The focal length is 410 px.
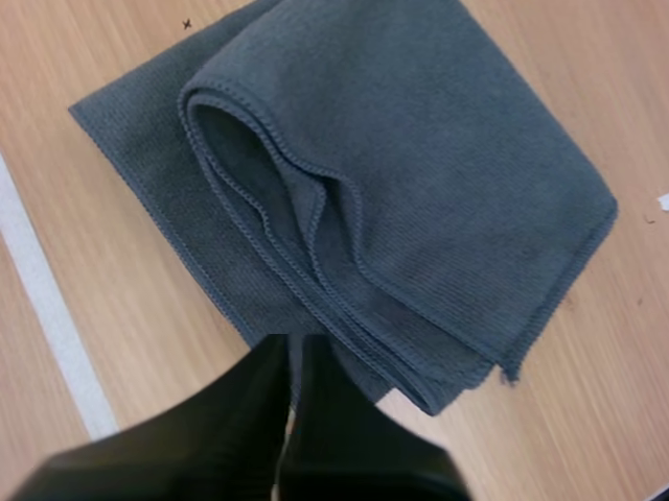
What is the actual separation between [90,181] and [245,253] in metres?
0.08

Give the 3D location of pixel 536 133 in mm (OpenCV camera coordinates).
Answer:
(96, -57, 199)

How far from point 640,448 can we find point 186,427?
10.57 inches

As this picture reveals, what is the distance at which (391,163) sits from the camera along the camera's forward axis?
18.3 cm

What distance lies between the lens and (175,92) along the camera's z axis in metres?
0.17

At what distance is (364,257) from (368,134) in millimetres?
55

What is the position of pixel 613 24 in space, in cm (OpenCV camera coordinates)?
(17.0, -14.0, 25.2)

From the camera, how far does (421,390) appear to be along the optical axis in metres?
0.17

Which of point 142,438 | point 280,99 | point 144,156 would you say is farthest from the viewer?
point 144,156

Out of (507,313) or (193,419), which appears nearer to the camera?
(193,419)

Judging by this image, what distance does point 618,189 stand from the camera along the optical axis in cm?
24.2

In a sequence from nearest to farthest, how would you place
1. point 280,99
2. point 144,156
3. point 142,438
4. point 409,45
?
point 142,438
point 280,99
point 144,156
point 409,45

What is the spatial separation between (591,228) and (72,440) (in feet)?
0.83

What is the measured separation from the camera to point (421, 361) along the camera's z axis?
0.558ft

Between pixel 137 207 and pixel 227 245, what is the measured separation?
0.05 metres

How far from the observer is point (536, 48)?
23.9 centimetres

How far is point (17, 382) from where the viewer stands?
0.564 ft

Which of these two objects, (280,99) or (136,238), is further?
(136,238)

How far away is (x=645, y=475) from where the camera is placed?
229 mm

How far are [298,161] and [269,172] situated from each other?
19 mm

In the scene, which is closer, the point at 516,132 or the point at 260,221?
the point at 260,221

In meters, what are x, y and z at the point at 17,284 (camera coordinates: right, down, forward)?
(-0.141, 0.016, 0.175)

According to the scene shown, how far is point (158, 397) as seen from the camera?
0.599ft
